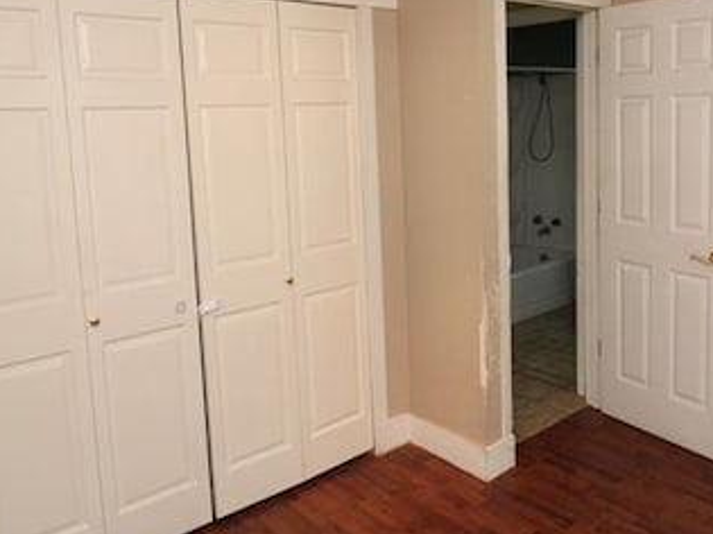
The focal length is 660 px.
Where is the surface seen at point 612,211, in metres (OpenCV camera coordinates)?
(1.27, -0.27, 3.12)

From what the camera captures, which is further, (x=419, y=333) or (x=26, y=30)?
(x=419, y=333)

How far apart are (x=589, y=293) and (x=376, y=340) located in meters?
1.14

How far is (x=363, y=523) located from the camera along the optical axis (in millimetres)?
2730

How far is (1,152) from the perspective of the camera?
7.21 ft

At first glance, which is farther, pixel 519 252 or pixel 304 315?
pixel 519 252

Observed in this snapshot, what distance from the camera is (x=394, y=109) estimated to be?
3.01 meters

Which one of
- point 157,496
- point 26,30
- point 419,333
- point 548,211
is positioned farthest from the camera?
point 548,211

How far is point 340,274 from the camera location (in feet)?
9.86

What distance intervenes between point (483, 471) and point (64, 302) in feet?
5.88

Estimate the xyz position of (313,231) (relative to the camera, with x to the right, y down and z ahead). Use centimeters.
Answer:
(-17, -16, 289)

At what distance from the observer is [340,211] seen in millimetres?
2952

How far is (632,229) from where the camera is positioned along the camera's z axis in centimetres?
304

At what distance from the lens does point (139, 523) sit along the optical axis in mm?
2642

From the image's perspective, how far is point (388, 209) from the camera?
3.09 m

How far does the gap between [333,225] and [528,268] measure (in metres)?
2.77

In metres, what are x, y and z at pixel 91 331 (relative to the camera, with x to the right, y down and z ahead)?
(-0.89, 0.21, 2.45)

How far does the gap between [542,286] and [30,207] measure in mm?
3778

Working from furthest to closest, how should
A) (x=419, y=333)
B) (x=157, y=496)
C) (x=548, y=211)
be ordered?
(x=548, y=211), (x=419, y=333), (x=157, y=496)

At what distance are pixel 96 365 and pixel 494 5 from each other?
202cm

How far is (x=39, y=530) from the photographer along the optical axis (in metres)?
2.45

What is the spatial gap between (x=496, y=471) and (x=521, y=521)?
1.11 ft

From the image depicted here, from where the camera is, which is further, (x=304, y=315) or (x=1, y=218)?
(x=304, y=315)
